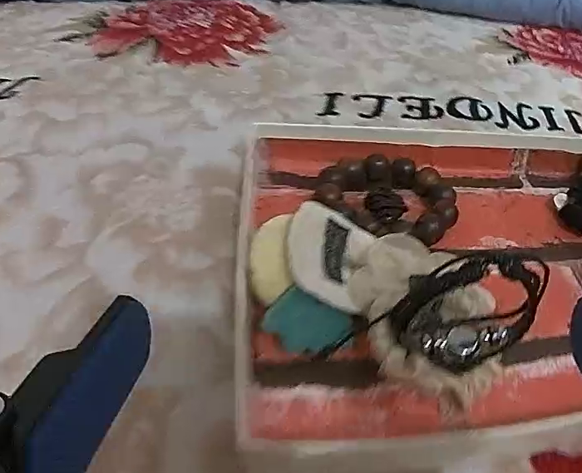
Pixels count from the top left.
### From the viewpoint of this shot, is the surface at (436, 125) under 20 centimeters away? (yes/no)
no

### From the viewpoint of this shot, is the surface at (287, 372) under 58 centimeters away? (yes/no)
yes

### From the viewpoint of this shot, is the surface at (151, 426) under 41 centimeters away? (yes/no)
yes

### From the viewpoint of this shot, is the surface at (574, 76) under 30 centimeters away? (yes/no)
no

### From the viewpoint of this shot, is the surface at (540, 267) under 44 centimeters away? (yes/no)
yes

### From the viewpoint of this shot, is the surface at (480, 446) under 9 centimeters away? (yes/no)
no

